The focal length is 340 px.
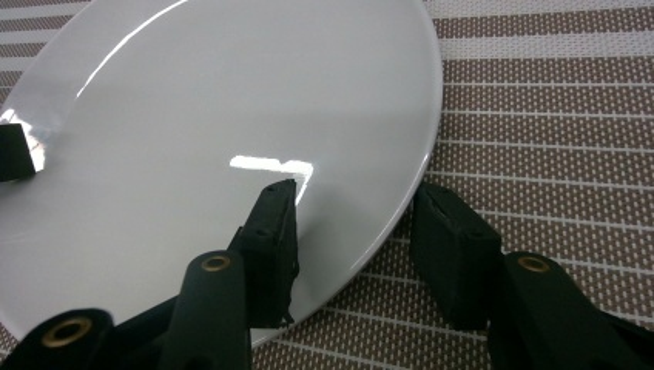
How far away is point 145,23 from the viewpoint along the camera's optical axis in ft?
0.584

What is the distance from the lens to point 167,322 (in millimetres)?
66

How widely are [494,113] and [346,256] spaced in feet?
0.261

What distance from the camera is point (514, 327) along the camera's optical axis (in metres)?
0.061

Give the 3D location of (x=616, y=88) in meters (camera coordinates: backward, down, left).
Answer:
(-0.114, -0.033, -0.099)

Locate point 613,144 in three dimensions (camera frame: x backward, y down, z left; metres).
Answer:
(-0.107, -0.013, -0.092)

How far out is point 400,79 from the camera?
103 mm

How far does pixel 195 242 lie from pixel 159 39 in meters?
0.121

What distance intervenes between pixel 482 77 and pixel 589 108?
0.120ft

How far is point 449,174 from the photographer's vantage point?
0.116 metres

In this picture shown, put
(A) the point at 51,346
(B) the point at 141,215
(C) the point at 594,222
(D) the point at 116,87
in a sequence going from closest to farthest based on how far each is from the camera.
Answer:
(A) the point at 51,346
(C) the point at 594,222
(B) the point at 141,215
(D) the point at 116,87

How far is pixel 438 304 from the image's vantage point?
0.076 m

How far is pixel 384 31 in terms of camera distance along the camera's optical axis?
11.6cm

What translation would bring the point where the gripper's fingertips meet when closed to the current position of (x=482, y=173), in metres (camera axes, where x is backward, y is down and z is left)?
(-0.002, -0.010, -0.044)

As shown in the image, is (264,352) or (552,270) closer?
(552,270)

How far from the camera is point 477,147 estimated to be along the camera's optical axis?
0.386ft

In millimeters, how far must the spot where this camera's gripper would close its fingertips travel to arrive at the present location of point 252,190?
34

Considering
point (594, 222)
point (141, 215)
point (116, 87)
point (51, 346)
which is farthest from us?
point (116, 87)

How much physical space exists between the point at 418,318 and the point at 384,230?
0.037 m

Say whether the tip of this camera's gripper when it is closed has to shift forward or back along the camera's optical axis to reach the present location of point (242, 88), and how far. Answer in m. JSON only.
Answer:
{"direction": "forward", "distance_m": 0.028}

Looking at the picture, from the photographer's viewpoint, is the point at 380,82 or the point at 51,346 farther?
the point at 380,82

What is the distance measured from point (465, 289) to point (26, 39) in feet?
0.950

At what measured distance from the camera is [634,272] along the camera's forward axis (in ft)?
0.307

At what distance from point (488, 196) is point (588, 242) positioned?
30mm

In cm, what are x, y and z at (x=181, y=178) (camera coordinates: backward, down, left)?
(-12.9, -0.3, 5.6)

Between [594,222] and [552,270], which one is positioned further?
[594,222]

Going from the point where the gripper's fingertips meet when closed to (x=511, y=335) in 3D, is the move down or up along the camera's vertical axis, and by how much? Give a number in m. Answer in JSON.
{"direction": "down", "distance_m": 0.022}
